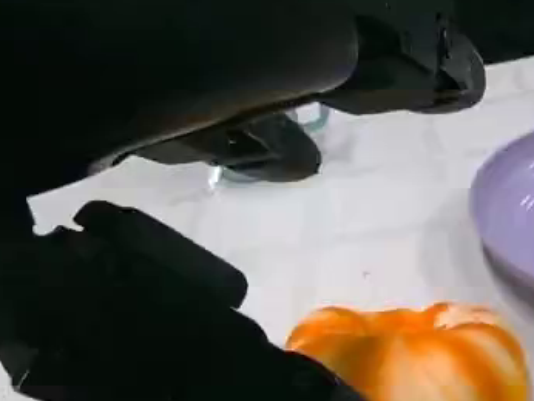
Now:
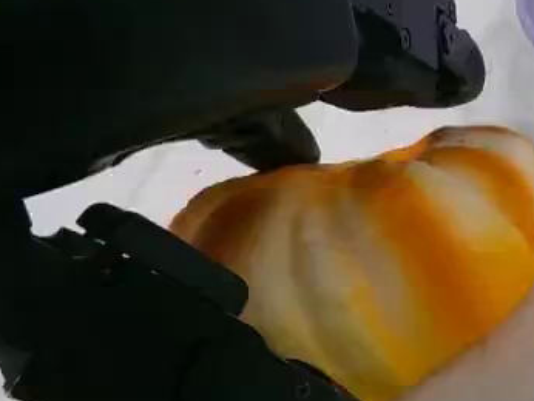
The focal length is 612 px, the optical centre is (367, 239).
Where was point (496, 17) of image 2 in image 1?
[438, 207]
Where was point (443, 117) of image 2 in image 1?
[417, 278]
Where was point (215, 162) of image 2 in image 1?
hidden
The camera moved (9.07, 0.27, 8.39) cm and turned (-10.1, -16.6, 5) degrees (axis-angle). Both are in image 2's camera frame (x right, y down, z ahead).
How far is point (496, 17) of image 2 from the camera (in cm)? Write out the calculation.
Same point in image 1: (438, 207)
Lens distortion: small
Corrected for the turn = (438, 207) rotated by (10.1, 16.6, -5) degrees = (626, 74)
Shift in x = 626 - 496 = 130 px
Pixels from centre = 626 - 367 = 259 px
Depth = (focal length × move right - pixels from centre × move ahead) / shift = (612 × 9.07 - 259 × 8.39) / 130 = (5550.84 - 2173.01) / 130 = 3377.83 / 130 = 26.0 cm
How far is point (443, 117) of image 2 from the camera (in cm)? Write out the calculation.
Same point in image 1: (417, 278)
Lens distortion: small
Corrected for the turn = (417, 278) rotated by (10.1, 16.6, -5) degrees = (605, 155)
Shift in x = 605 - 443 = 162 px
Pixels from centre = 605 - 367 = 238 px
Depth = (focal length × move right - pixels from centre × move ahead) / shift = (612 × 9.07 - 238 × 8.39) / 162 = (5550.84 - 1996.82) / 162 = 3554.02 / 162 = 21.9 cm
